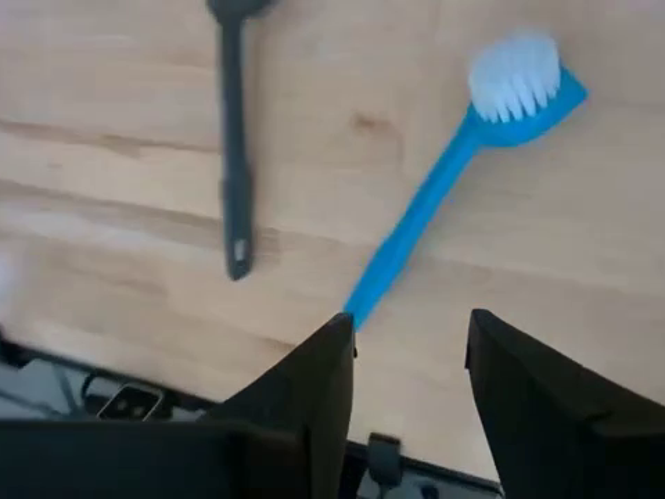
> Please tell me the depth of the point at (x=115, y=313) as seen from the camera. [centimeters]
About 42.6 cm
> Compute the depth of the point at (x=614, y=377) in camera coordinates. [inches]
About 10.0 in
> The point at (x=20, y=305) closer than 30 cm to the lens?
No
